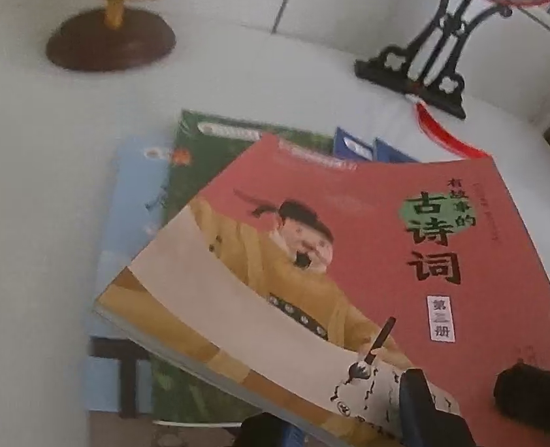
Input: Camera-wise, the surface at <454, 279> or the surface at <16, 217>, which is closer?
Output: The surface at <454, 279>
Input: Tell me the distance from the viewpoint to the surface at <224, 11>.
Output: About 17.9 inches
Input: Please tell me whether the surface at <160, 430> or the surface at <128, 65> is farther from the camera.
Output: The surface at <128, 65>
Input: Compared with the surface at <444, 321>, is the surface at <317, 421> closer to the camera? (yes/no)
Output: Yes
Input: Q: distance between the surface at <444, 321> and the surface at <128, 65>?
Output: About 13.3 inches
